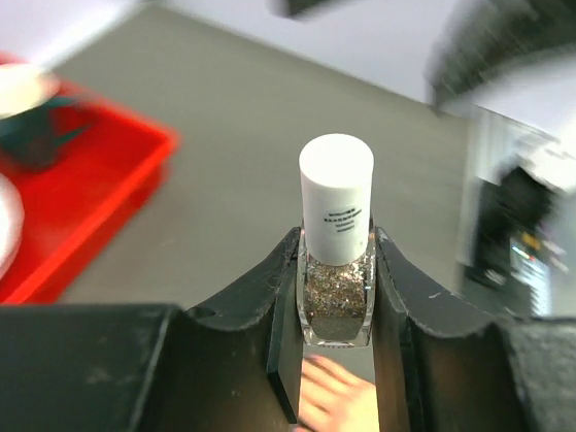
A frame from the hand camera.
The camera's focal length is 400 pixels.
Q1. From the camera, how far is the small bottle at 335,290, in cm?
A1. about 10.0 centimeters

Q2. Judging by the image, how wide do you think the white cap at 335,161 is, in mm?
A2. about 14 millimeters

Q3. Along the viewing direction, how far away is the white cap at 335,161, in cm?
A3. about 8.2 centimeters

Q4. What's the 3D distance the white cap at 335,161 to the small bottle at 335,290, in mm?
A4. about 36 millimeters

